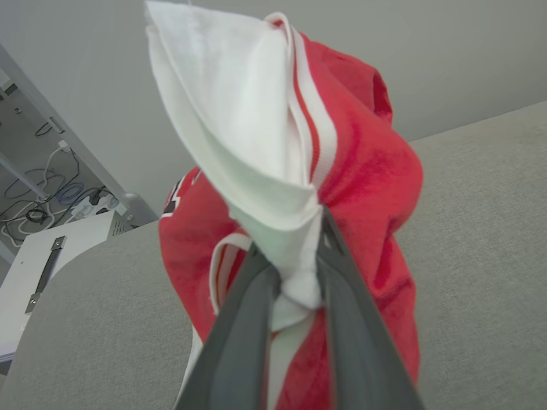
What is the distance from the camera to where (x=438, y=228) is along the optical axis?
0.966ft

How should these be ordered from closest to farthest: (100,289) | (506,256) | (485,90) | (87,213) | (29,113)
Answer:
(506,256) → (100,289) → (485,90) → (87,213) → (29,113)

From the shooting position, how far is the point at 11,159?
1.51 m

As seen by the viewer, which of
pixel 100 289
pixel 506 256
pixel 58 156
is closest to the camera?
pixel 506 256

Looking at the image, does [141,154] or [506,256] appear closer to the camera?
[506,256]

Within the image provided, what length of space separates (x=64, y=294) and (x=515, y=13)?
837mm

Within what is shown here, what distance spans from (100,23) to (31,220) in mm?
1006

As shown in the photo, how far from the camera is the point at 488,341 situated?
0.22 m

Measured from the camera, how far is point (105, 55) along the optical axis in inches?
17.56

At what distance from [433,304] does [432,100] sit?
0.48 m

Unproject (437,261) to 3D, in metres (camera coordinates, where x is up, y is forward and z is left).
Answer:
(-0.056, 0.272, -0.161)

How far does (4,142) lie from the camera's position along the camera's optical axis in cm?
167.8

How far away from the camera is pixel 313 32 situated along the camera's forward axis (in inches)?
17.57

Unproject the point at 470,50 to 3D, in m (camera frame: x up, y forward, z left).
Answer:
(0.290, 0.491, -0.367)

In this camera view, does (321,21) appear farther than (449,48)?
No

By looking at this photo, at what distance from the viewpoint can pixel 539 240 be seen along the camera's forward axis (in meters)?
0.26

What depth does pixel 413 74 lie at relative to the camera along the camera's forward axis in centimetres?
51.6

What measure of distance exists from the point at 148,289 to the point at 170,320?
0.06 meters

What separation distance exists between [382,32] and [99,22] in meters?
0.45

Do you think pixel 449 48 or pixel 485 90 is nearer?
pixel 449 48

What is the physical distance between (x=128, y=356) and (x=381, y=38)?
1.886 feet

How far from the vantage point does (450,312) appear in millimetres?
239

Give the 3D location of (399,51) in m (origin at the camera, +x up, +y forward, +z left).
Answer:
(0.275, 0.483, -0.226)
